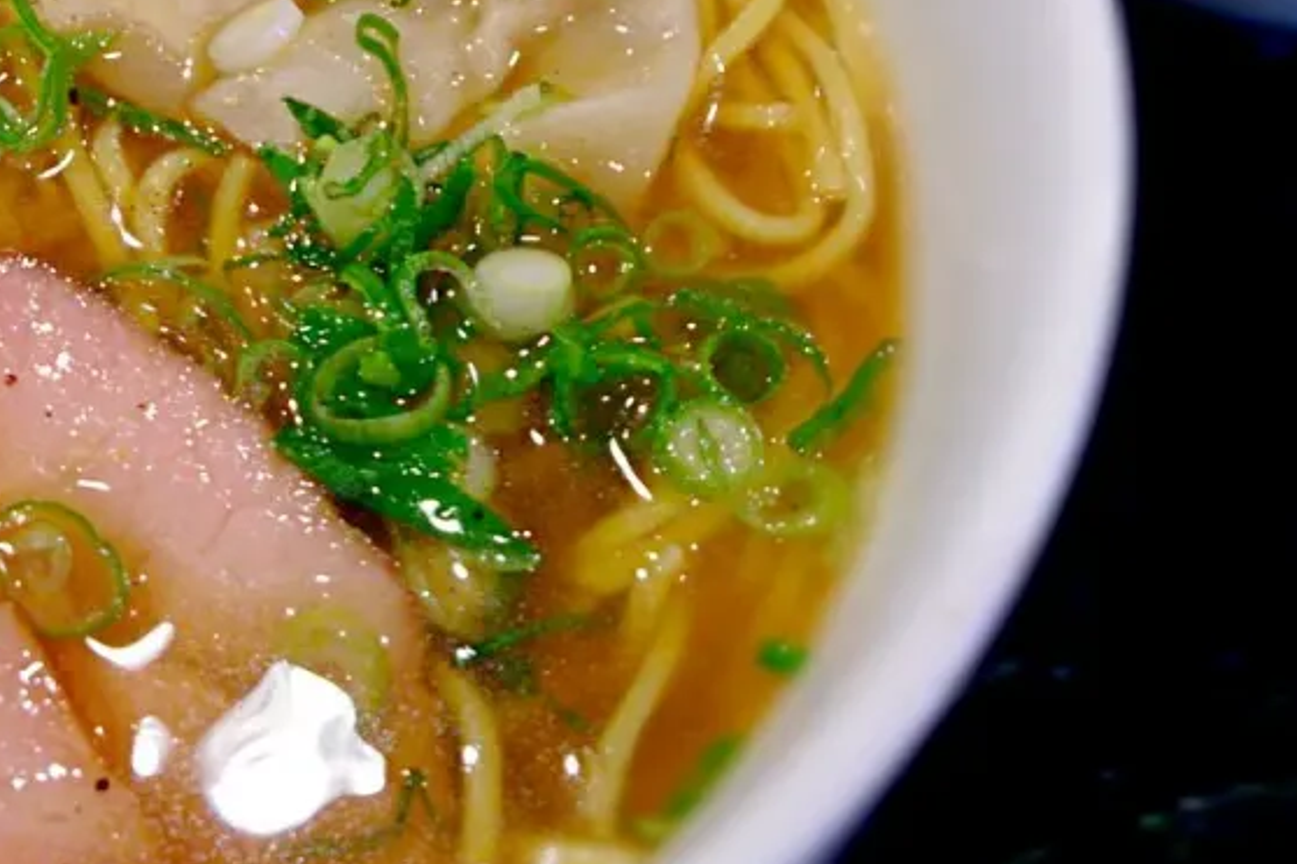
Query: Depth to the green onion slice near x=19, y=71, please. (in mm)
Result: 278 mm.
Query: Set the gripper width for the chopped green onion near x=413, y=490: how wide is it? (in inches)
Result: 0.4 in.
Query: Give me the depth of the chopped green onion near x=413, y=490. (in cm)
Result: 24.5 cm.
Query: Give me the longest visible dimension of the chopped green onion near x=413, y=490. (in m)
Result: 0.025 m.
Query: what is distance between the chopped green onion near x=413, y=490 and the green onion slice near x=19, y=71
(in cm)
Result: 6.3 cm.
